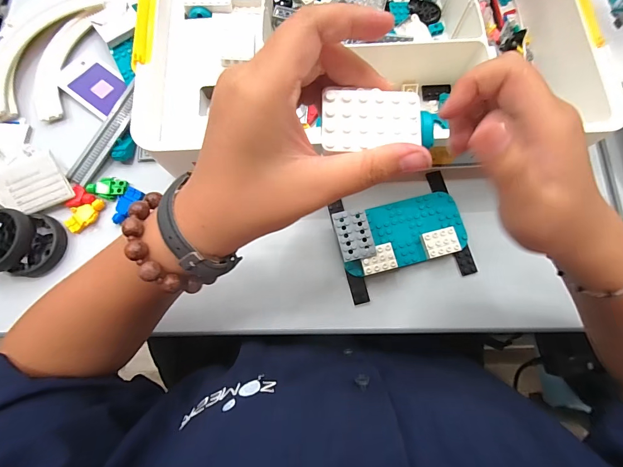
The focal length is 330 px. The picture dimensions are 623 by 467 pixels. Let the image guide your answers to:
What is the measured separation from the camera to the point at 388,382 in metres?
0.234

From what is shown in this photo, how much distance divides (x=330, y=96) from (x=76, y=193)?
12.24 inches

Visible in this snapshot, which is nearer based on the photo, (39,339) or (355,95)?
(355,95)

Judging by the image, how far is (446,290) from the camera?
1.057 feet

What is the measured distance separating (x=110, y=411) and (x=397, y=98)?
0.257 m

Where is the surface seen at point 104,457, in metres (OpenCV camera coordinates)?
(-0.114, 0.124, 0.195)

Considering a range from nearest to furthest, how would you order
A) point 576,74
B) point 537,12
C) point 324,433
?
point 324,433
point 576,74
point 537,12

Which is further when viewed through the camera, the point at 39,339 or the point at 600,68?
the point at 600,68

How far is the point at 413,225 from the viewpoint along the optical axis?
1.066 ft

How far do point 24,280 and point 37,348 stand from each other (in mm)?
173

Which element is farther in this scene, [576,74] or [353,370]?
[576,74]

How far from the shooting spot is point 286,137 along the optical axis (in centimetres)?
13.9

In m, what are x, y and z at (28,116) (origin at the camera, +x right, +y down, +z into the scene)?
(-0.316, -0.132, 0.376)

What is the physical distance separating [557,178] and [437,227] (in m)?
0.178

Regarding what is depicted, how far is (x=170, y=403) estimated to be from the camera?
0.257 m

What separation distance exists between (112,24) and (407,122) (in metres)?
0.405

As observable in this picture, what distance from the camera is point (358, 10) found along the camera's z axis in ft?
0.437

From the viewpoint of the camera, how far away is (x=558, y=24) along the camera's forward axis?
326 millimetres

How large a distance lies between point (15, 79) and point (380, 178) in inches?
17.82

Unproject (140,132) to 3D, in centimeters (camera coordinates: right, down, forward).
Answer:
(-14.2, -8.5, 27.8)

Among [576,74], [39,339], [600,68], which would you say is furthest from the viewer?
[576,74]

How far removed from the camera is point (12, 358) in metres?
0.218

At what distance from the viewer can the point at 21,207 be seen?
1.106 feet
